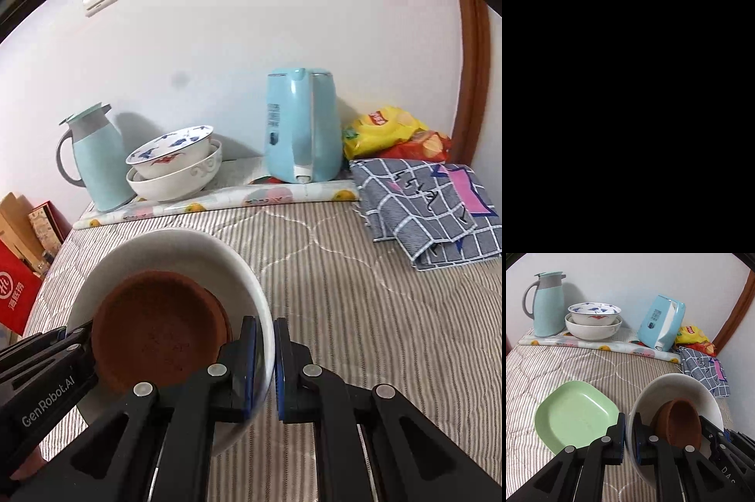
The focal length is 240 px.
Depth estimate for the brown bowl at column 155, row 324, please. Measure in centimeters. Roughly is fine. Spell it out.
=> twelve centimetres
What is the distance between the camera and the surface at column 278, row 272 in centimeters? Roughly is fine. Spell it out.
=> twenty-nine centimetres
distance from camera to the surface at column 341, row 319 in centimeters? Roughly is fine. Spell it out.
=> twenty-four centimetres
Compute the depth of the surface at column 134, row 318 in camera coordinates. Measure in centimeters. Roughly is fine. Spell it out.
=> twelve centimetres
